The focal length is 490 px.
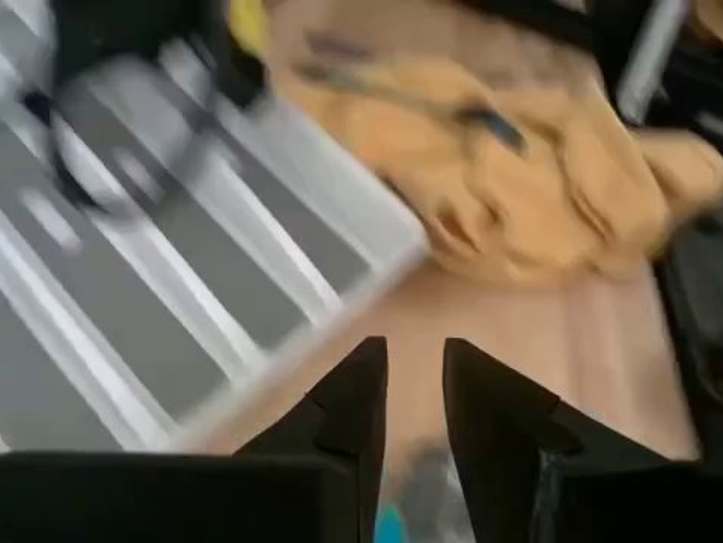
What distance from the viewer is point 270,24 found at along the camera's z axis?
0.453m

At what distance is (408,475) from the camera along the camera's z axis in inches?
9.77

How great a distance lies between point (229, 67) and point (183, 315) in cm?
13.6

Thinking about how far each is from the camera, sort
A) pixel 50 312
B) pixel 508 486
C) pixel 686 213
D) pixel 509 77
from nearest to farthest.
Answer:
pixel 508 486 < pixel 50 312 < pixel 686 213 < pixel 509 77

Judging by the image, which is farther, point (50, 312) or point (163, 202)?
point (163, 202)

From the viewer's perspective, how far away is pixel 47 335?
0.239 meters

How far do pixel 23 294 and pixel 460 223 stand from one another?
26.1 cm

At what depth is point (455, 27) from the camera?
548mm

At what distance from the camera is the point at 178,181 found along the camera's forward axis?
0.313 meters

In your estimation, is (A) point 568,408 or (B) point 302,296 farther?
(B) point 302,296

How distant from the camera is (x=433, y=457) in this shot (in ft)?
0.838

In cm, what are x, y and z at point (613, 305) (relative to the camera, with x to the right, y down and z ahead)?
(19.6, 2.6, 38.0)

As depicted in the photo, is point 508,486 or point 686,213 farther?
point 686,213

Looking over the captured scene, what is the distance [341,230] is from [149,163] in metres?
0.132

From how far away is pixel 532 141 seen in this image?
40.2 cm

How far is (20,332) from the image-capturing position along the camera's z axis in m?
0.237

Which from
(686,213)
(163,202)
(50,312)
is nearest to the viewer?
(50,312)

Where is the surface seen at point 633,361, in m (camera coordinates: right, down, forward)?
(0.198, 0.065, 0.355)

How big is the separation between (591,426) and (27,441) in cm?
24.0

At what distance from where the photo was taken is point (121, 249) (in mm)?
276

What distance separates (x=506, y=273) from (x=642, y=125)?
346mm

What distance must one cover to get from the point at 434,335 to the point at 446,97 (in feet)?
0.733

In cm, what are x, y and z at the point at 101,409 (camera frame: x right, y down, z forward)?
(-12.4, 6.6, 22.8)
